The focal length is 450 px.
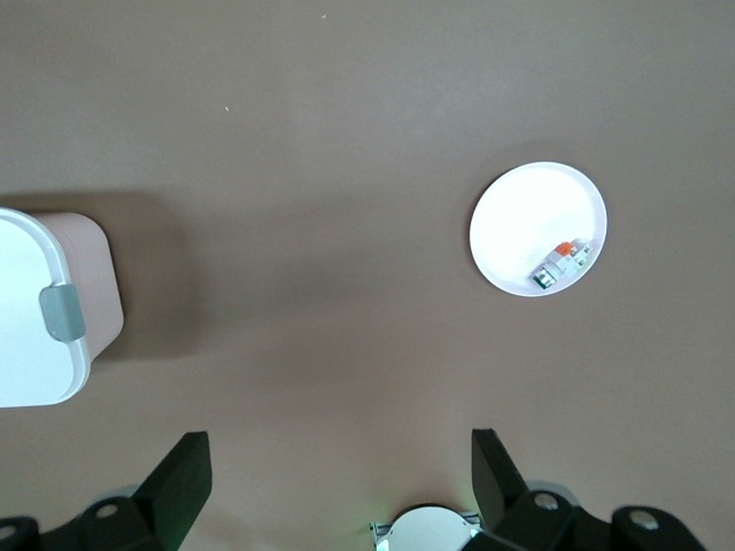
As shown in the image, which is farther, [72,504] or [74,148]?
[72,504]

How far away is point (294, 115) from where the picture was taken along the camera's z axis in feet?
1.898

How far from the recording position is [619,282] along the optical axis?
0.640m

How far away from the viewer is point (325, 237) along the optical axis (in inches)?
24.57

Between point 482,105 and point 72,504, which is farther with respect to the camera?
point 72,504

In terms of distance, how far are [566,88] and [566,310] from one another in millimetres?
306

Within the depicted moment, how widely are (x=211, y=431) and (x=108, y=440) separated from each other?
0.575 feet

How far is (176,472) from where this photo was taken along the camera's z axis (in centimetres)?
12.3

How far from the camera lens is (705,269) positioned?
0.632 m

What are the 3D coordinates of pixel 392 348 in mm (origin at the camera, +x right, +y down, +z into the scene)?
(33, 108, 673)

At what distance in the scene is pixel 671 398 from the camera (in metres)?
0.694

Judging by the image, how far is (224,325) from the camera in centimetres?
66.5

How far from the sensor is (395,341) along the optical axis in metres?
0.669

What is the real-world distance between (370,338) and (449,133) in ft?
1.019

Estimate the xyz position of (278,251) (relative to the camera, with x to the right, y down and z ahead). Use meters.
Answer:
(-0.130, -0.036, 0.631)

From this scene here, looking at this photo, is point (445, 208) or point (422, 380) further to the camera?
point (422, 380)

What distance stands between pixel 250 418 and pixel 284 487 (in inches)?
5.62

